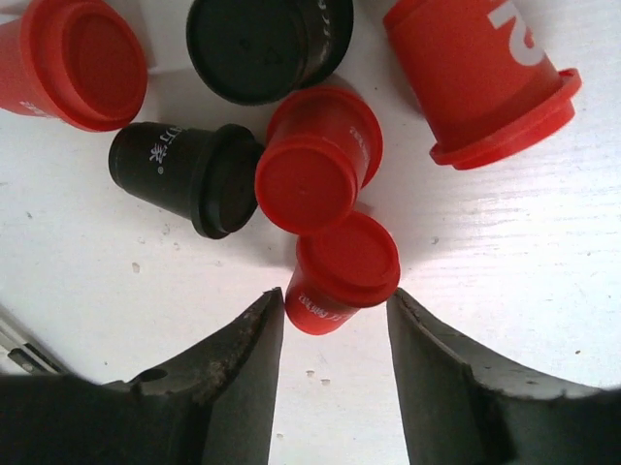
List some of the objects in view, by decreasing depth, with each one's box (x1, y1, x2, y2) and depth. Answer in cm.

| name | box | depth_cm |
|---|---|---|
| black cup | [109, 122, 264, 239] | 10.7 |
| black cup | [186, 0, 353, 105] | 7.6 |

